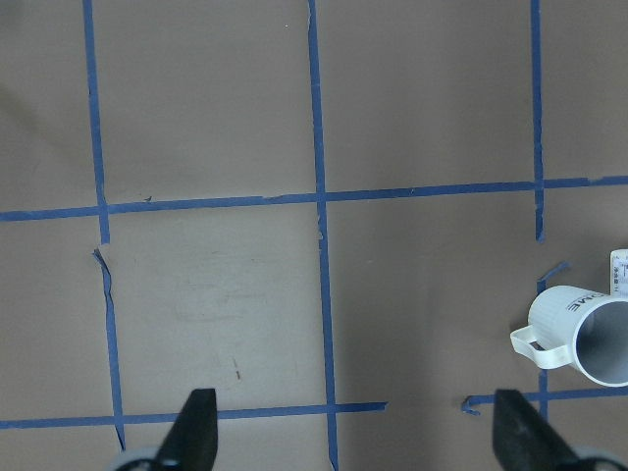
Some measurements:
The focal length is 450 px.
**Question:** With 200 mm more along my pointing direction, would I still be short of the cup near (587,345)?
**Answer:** Yes.

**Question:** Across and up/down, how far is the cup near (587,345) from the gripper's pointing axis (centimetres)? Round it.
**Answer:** 28 right; 10 down

